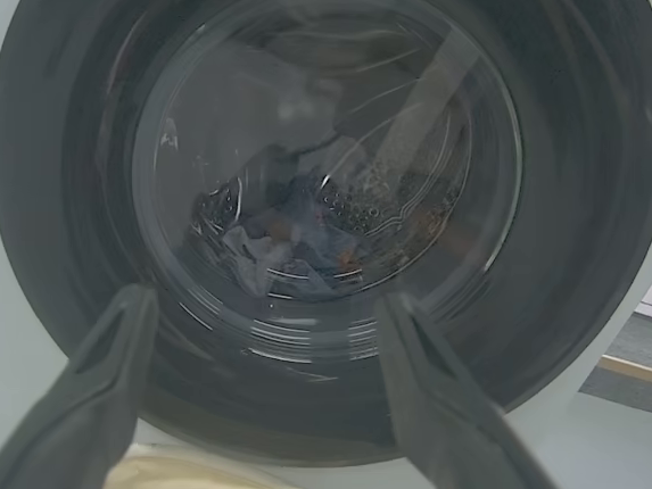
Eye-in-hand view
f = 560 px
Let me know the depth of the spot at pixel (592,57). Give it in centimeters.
~37.6 cm

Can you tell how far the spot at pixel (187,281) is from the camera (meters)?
~0.487 m

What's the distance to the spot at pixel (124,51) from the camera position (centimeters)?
~37.0 cm

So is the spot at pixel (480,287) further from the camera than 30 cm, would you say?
yes

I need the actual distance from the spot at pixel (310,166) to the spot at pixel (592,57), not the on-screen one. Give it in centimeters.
~22.4 cm

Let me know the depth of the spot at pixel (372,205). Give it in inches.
~20.0 in

